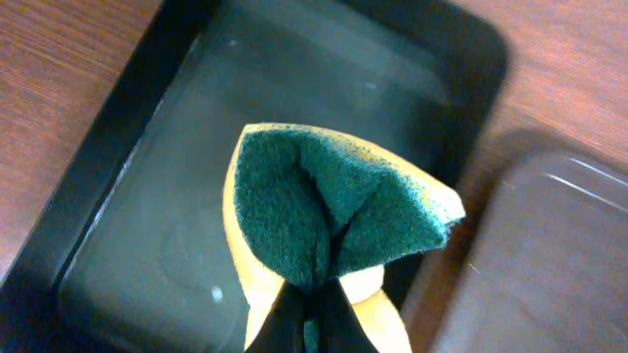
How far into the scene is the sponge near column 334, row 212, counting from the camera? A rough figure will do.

It's 9 centimetres away.

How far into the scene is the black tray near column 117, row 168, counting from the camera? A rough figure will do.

It's 19 centimetres away.

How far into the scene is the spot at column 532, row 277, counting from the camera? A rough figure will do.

It's 22 centimetres away.

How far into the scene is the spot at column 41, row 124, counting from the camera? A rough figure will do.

It's 20 centimetres away.

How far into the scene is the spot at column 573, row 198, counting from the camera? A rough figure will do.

It's 22 centimetres away.

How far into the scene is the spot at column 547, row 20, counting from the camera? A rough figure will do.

It's 23 centimetres away.

